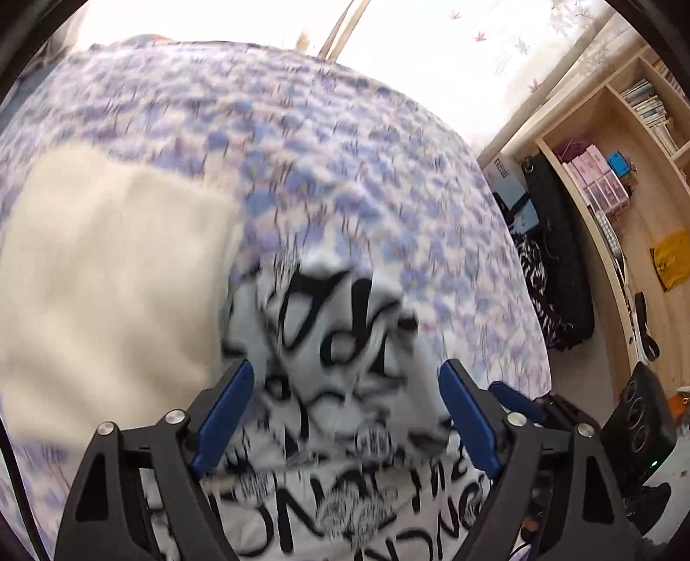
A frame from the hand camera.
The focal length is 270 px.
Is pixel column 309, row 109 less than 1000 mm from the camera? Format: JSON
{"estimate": true}
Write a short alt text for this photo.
A two-fingered gripper reaches toward black-and-white lettered fabric on a floral-covered bed.
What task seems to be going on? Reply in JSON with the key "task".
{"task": "handling or folding fabric on a bed"}
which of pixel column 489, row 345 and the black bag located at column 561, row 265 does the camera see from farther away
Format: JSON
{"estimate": "black bag located at column 561, row 265"}
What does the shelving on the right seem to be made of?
It seems to be made of light-coloured wood or a wood-look board.
